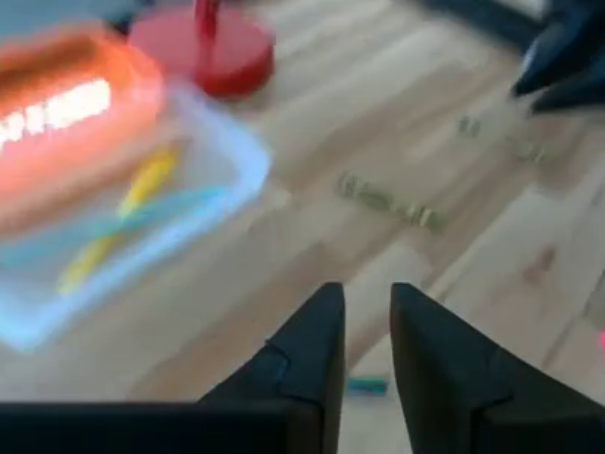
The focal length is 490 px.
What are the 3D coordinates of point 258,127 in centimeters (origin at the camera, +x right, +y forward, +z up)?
(-3.9, 44.8, 9.1)

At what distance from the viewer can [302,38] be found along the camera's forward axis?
0.549 m

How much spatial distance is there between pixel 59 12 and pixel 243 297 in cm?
213.0

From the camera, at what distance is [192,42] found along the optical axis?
18.43 inches

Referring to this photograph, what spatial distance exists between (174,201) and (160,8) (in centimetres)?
24.1

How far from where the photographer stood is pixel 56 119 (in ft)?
1.391

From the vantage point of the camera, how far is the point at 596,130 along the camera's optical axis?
0.494m

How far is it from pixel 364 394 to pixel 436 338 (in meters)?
0.242

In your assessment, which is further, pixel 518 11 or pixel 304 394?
pixel 518 11

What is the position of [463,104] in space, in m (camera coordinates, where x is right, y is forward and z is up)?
(0.169, 0.500, 0.127)

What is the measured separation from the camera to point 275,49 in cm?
53.0

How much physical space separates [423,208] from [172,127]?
22.6 cm

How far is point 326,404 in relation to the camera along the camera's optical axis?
2.61 inches

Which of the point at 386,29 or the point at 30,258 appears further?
the point at 386,29

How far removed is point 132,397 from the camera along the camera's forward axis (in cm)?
29.1

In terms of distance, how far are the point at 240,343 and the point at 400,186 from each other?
19.4 cm

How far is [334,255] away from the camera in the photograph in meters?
0.367

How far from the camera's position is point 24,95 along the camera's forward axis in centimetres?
44.0

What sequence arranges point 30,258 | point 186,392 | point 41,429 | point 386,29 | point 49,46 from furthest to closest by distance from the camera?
1. point 386,29
2. point 49,46
3. point 30,258
4. point 186,392
5. point 41,429

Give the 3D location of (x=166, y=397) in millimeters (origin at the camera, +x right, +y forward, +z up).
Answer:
(-80, 292, -100)

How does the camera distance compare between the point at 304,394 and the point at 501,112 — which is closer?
the point at 304,394

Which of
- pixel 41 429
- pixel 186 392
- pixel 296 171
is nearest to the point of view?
pixel 41 429

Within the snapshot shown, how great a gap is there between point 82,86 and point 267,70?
171 millimetres
